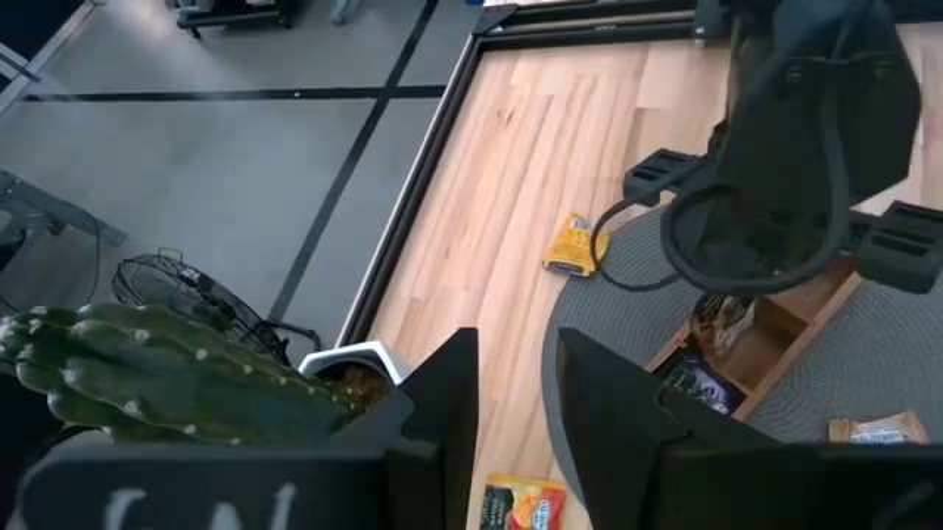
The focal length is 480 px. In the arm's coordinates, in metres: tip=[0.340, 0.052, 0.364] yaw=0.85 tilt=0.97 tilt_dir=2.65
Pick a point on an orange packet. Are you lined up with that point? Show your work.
Orange packet: pixel (573, 242)
Going straight down, the gripper lands at: (627, 516)
Gap right in the picture ≈ -0.010 m
Gap up in the picture ≈ 0.268 m
Picture right, in the arm's axes = (cos(yaw), sin(yaw)) = (cos(0.85), sin(0.85)) = (0.660, 0.751)
Picture up, in the arm's axes = (-sin(yaw), cos(yaw)) = (-0.751, 0.660)
Move = gap right · picture right + gap up · picture up = -0.010 · (0.660, 0.751) + 0.268 · (-0.751, 0.660) = (-0.208, 0.169) m
Target = tip + move = (0.340, 0.052) + (-0.208, 0.169) = (0.132, 0.221) m
Length of the move = √((-0.208)² + 0.169²) = 0.268 m
Lined up (within 0.02 m)? 0.268 ≥ 0.02, so no
